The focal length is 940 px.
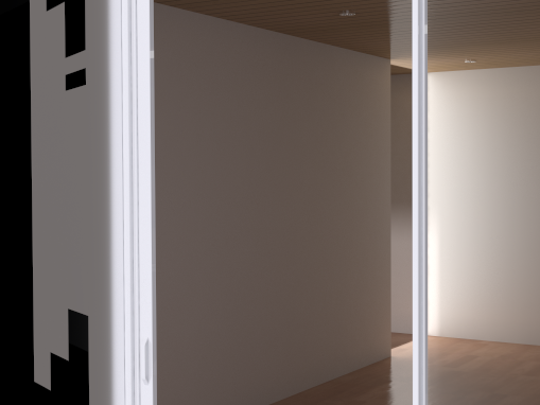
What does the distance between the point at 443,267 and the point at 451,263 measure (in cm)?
9

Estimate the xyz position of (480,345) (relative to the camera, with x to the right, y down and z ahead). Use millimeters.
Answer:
(2038, 1384, 9118)

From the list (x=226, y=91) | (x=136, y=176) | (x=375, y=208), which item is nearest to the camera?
(x=136, y=176)

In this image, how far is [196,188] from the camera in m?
6.03

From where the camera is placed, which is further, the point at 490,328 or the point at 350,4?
the point at 490,328

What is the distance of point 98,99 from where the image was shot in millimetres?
3509

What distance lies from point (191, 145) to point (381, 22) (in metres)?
1.60

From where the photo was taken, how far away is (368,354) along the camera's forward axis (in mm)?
8185

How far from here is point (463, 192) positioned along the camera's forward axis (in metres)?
9.44

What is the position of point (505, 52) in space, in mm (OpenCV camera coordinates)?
(2018, -1286, 8043)

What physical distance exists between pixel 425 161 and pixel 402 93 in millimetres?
6995

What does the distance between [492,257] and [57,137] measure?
6.48 metres

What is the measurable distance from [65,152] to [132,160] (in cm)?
32

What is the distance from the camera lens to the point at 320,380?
7459mm

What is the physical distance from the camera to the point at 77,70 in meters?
3.56

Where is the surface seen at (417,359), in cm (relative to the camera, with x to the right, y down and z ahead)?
(45, 48, 289)

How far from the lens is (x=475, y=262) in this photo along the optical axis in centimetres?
939

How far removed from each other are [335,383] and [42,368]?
13.5ft

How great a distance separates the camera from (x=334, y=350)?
7654mm

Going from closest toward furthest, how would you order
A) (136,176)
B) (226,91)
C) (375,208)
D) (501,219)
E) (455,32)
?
(136,176)
(226,91)
(455,32)
(375,208)
(501,219)

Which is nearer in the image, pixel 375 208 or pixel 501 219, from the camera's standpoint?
pixel 375 208

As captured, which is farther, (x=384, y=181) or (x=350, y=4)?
(x=384, y=181)

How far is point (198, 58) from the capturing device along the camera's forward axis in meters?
6.03
